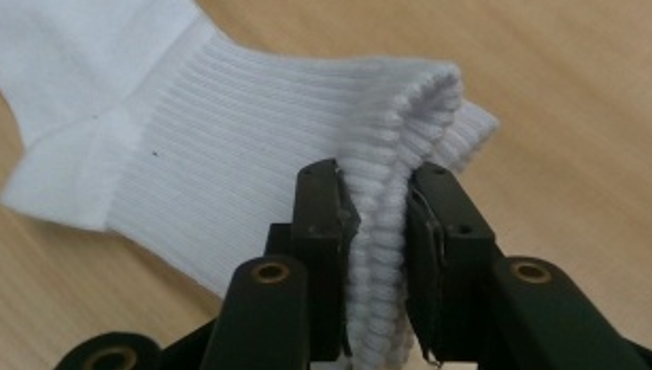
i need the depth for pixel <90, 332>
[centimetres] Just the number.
15
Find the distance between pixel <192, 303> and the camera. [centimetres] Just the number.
15
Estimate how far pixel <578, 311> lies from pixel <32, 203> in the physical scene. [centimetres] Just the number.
15
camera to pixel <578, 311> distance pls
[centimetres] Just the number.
6
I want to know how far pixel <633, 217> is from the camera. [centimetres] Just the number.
15
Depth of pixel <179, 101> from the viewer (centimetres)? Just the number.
16
